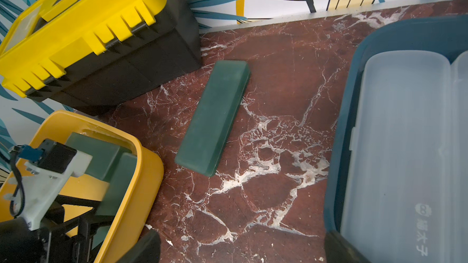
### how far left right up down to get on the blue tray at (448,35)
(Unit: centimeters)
Go 21.2 centimeters to the right and 9.4 centimeters up.

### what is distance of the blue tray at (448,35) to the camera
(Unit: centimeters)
Depth: 18.2 centimeters.

